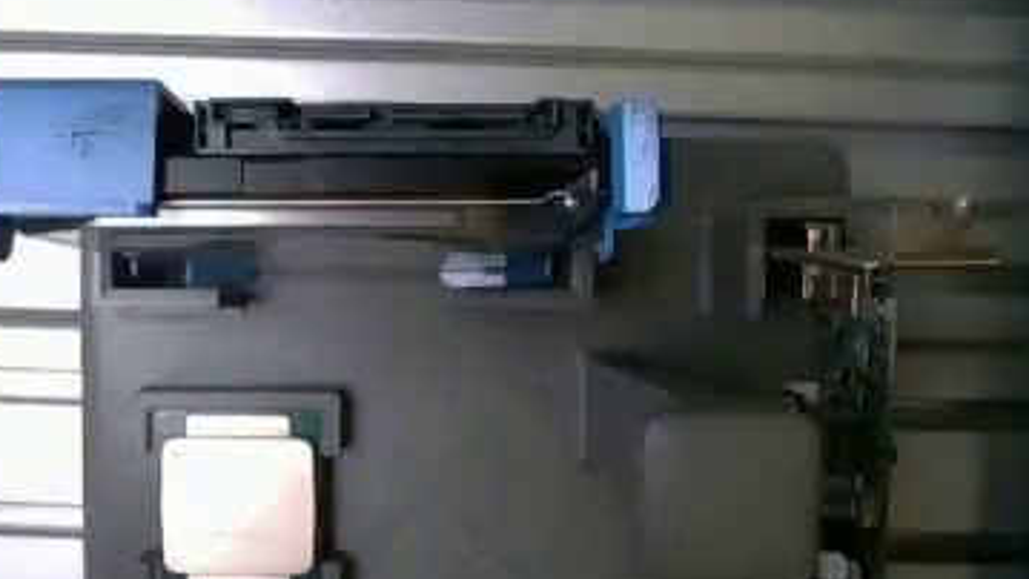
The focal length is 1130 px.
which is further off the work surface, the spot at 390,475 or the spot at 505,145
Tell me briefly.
The spot at 505,145 is higher.

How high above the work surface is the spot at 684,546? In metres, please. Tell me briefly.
Its height is 0.139 meters.

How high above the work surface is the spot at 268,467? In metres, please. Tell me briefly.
Its height is 0.017 meters.

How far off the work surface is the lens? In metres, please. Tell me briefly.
It's 0.324 meters up.

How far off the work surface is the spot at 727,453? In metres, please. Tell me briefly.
It's 0.140 meters up.

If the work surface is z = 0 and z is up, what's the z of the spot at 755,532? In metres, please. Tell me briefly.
Its height is 0.140 meters.

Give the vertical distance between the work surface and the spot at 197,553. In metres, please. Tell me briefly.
It's 0.017 meters up.

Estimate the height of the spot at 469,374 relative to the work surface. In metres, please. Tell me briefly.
Its height is 0.000 meters.

